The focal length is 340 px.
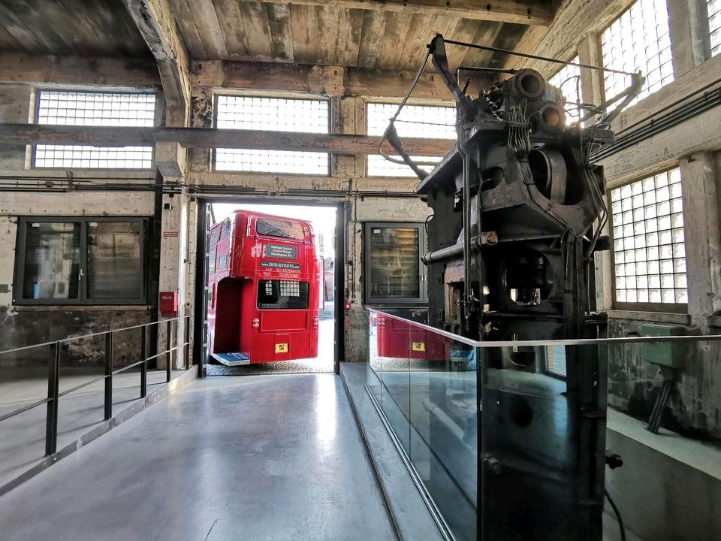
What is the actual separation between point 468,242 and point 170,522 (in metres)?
2.60

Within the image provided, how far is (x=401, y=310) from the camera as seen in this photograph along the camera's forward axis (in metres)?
5.97

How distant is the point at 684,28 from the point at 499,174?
273cm

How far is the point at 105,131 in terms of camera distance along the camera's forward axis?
15.9 ft

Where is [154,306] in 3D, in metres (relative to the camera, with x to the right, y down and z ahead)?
(-3.31, 0.57, 5.53)

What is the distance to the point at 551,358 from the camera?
1.66 meters

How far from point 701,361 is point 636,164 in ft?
6.82

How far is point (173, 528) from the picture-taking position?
203 cm

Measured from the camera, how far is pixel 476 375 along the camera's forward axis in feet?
4.94

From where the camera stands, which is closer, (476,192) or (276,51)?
(476,192)

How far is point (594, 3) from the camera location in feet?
14.1

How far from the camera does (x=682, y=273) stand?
343 centimetres

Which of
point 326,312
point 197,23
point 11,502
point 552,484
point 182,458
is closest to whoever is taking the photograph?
point 552,484

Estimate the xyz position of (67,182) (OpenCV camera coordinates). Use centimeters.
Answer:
(-470, -141, 554)

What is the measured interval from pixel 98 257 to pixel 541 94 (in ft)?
21.2

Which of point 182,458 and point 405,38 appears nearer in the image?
point 182,458

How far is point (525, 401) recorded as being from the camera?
5.61ft

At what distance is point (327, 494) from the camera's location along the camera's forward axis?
93.4 inches

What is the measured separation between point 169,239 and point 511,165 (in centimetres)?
521

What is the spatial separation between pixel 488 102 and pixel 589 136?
2.42 ft

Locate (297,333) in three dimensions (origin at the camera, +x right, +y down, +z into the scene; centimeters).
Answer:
(-121, 121, 656)

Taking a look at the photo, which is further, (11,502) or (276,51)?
(276,51)

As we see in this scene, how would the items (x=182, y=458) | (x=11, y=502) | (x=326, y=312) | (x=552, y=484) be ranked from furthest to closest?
(x=326, y=312) → (x=182, y=458) → (x=11, y=502) → (x=552, y=484)
